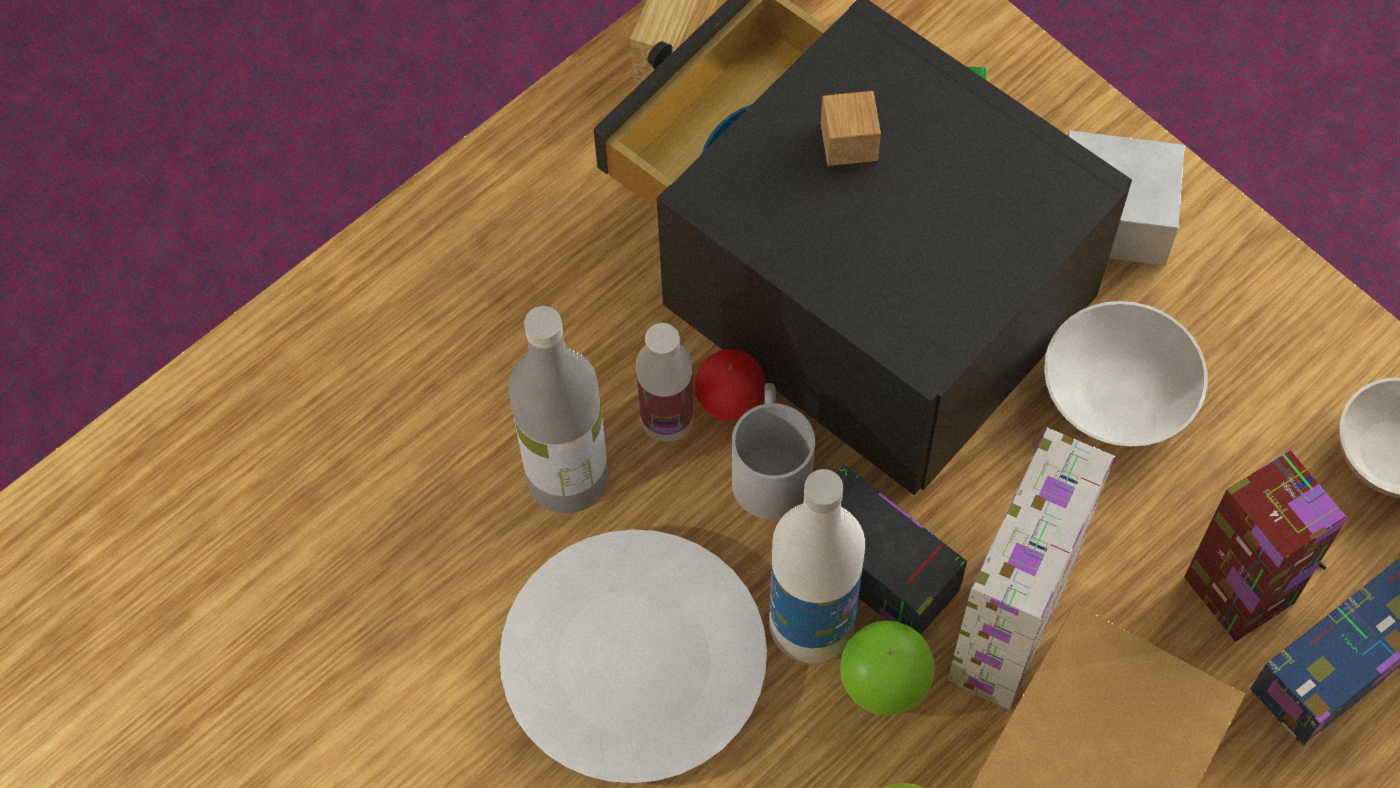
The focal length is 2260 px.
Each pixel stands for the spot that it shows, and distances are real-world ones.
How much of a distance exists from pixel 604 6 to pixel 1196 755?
190.9cm

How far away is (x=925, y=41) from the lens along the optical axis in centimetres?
205.5

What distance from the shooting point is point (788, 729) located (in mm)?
1974

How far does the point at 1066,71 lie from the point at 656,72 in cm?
45.9

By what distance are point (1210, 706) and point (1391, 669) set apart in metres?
0.188

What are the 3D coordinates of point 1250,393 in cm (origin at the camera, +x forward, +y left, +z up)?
(211.2, -51.5, 0.0)

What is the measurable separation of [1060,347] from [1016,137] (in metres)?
0.215

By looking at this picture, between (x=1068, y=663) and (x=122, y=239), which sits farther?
(x=122, y=239)

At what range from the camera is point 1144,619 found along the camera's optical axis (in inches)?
79.30

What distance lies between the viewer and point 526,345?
2.145m

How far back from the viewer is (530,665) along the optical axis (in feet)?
6.527

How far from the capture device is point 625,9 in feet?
11.322

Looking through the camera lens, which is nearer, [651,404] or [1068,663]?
[1068,663]

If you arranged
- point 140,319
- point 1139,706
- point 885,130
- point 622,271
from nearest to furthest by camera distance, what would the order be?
point 1139,706, point 885,130, point 622,271, point 140,319

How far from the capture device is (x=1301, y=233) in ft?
10.698

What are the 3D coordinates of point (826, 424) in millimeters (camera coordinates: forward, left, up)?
(2094, -117, -28)

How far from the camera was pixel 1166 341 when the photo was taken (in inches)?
83.16
